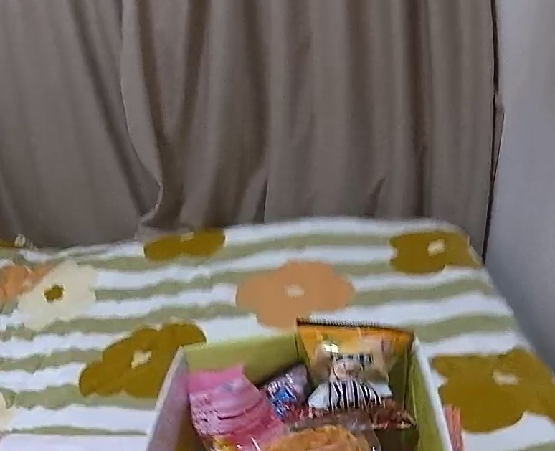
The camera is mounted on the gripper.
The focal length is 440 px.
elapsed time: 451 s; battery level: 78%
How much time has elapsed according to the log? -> The elapsed time is 451 seconds.
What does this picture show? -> An open box of packaged snacks sits on or in front of a surface covered in a striped, flowered fabric, with a curtain behind it.
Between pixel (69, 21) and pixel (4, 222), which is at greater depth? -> pixel (4, 222)
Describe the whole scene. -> An open box with a green interior holds several colourful packets, including a pink one and an orange-yellow one. Around it is a white and green striped fabric printed with large olive, orange and cream flowers. A long grey-brown curtain hangs at the back, beside a pale wall on the right.
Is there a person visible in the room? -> No, nobody is visible.
